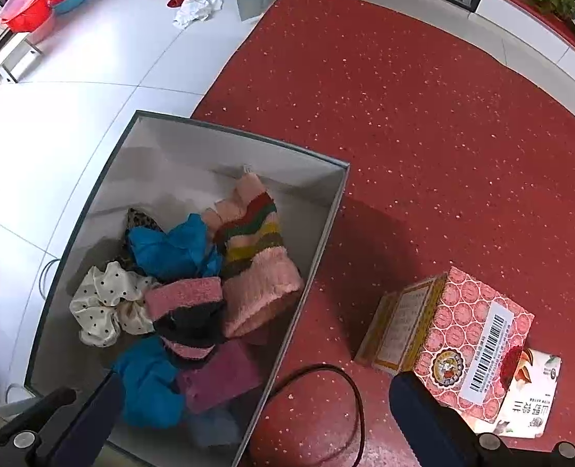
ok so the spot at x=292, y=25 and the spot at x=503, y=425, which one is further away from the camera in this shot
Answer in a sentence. Of the spot at x=292, y=25 and the spot at x=503, y=425, the one with the larger depth is the spot at x=292, y=25.
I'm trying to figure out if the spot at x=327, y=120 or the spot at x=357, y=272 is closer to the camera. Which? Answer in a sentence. Checking the spot at x=327, y=120 against the spot at x=357, y=272, the one with less depth is the spot at x=357, y=272.
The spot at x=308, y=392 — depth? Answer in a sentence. The spot at x=308, y=392 lies at roughly 11.1 inches from the camera.
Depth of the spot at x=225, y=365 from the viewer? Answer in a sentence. The z-distance from the camera to the spot at x=225, y=365 is 8.9 inches.
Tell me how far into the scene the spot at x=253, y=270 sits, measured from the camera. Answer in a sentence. The spot at x=253, y=270 sits 9.7 inches from the camera.
